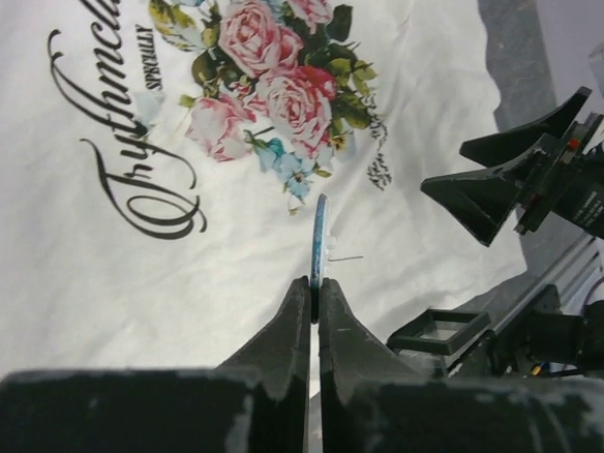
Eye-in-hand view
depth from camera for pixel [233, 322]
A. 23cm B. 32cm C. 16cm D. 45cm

B.

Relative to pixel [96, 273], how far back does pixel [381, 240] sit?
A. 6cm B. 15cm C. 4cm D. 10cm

B.

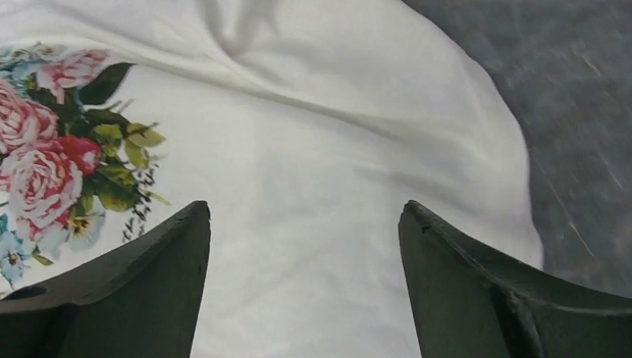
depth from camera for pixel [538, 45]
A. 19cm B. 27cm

B.

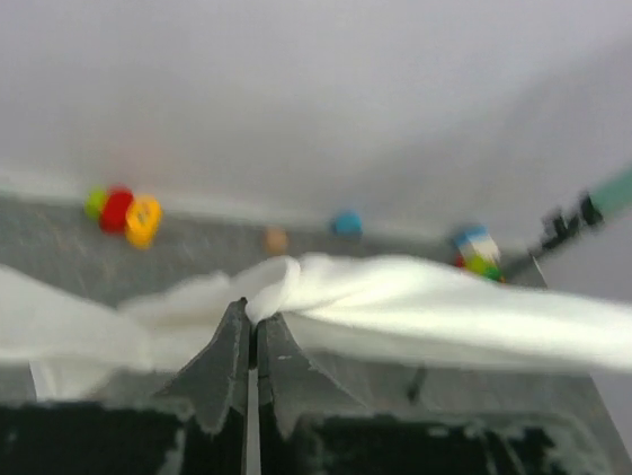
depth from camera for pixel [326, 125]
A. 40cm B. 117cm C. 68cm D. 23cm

C.

